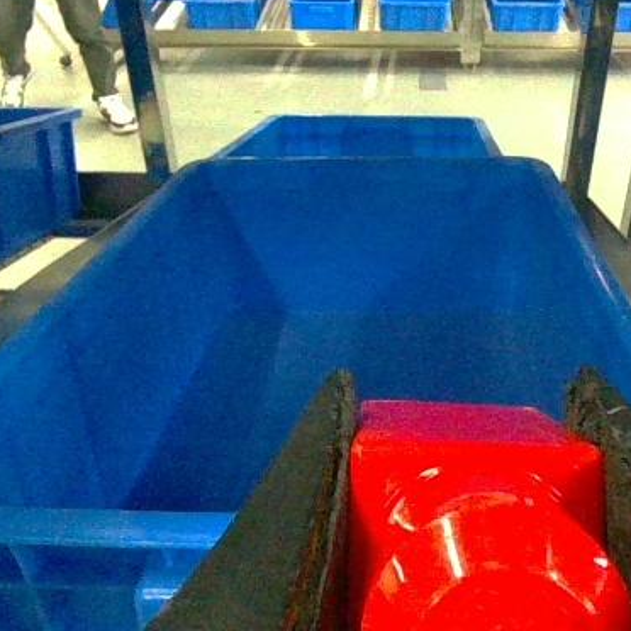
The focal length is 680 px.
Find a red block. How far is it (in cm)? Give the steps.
Position in the image: (475, 499)
Endpoints: (351, 516), (603, 516)
Span in pixels = 603 - 351 = 252 px
True span: about 2.9 cm
Depth = focal length * true span / span in pixels = 680 * 2.9 / 252 = 7.8 cm
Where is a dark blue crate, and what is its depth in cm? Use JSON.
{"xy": [94, 460], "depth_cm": 39.8}
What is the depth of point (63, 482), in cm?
36.4
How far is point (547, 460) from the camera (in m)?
0.080
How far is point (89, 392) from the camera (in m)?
0.397
